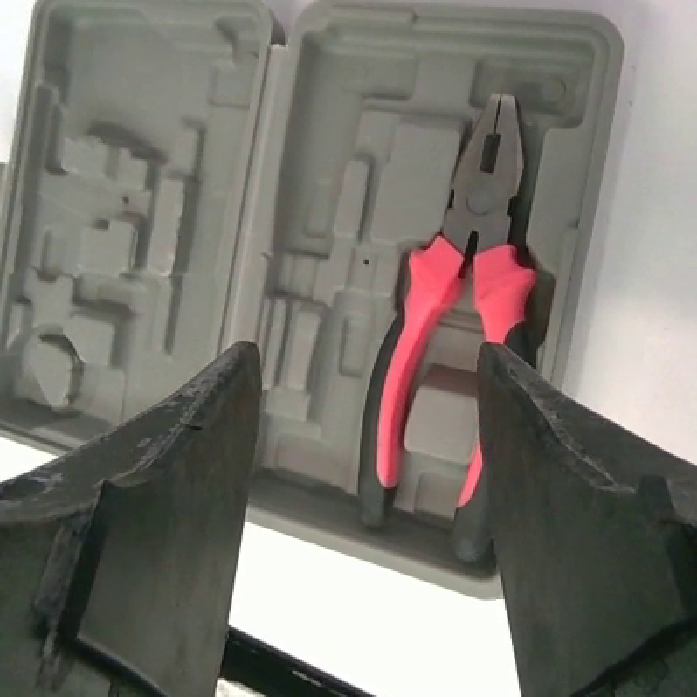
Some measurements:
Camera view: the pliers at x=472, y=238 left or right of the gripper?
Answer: Easy: right.
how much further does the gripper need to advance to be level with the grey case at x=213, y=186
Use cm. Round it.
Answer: Approximately 13 cm.
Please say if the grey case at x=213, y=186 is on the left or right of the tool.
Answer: The grey case at x=213, y=186? left.
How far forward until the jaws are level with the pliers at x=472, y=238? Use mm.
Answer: 81 mm ahead.
